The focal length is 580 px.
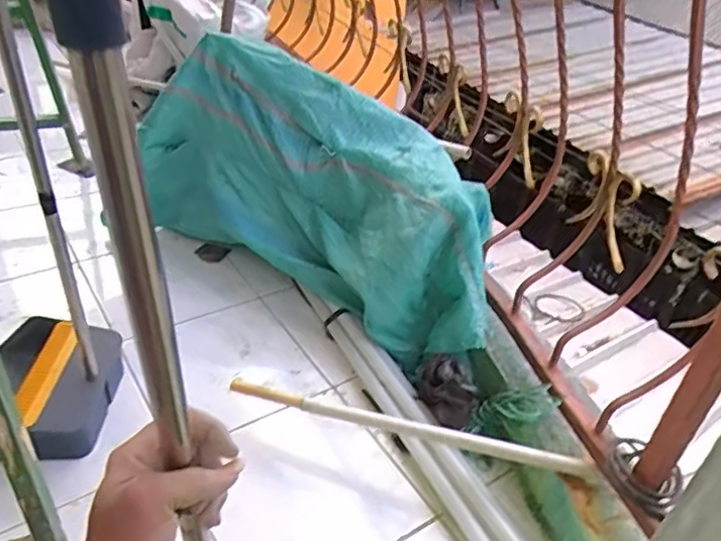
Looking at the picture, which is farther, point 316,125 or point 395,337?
point 316,125

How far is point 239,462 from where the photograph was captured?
362mm

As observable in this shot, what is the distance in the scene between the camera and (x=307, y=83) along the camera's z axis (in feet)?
4.168

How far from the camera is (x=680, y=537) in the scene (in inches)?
7.59

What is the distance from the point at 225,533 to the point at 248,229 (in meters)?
0.690

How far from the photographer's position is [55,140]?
184.2 cm

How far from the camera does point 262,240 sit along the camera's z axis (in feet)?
4.307

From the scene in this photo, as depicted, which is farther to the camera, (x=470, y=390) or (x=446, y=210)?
(x=446, y=210)

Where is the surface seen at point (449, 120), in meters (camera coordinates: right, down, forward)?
(0.221, -0.370, 1.442)

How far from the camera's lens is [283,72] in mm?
1261

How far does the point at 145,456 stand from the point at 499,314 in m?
0.835

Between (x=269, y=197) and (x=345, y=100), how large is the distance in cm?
27.4

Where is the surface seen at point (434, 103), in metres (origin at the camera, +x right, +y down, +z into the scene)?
(0.187, -0.422, 1.472)

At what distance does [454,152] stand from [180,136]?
0.616m

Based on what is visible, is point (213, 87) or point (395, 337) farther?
point (213, 87)

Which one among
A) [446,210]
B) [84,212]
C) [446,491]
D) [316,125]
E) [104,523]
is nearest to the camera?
[104,523]

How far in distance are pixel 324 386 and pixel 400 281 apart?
0.792ft

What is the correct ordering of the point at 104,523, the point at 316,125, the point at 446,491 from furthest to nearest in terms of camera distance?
1. the point at 316,125
2. the point at 446,491
3. the point at 104,523

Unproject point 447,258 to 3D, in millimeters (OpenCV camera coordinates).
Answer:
(158, -21, 1055)

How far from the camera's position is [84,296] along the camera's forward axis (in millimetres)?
1394

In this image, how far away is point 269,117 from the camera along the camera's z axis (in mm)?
1292

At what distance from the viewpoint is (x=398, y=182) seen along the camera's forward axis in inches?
45.80

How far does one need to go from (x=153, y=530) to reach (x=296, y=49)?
7.339 feet
